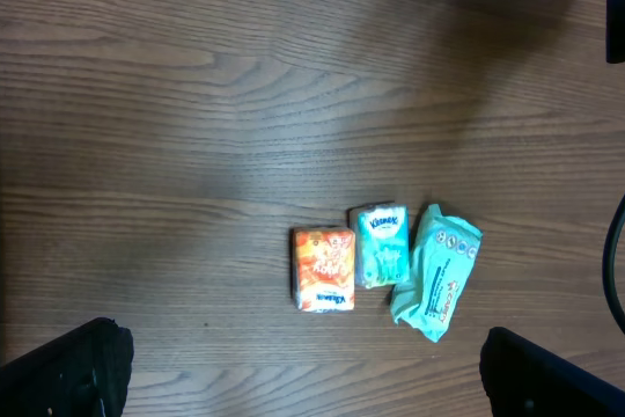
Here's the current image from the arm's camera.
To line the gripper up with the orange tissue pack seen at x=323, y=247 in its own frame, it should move 17 mm to the right and 102 mm down.
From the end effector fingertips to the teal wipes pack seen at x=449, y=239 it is 309 mm.
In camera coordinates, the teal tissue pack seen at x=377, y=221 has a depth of 340 mm.
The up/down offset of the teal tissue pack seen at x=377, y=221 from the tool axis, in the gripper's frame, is 88 mm down.
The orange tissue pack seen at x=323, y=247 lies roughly 233 mm from the fingertips.
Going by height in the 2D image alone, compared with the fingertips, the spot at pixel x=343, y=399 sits lower.
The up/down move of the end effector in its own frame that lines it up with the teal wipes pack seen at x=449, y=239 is 116 mm down.
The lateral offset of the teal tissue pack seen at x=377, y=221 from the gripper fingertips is 66 mm to the right.
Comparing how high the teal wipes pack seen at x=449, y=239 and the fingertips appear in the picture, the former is higher.
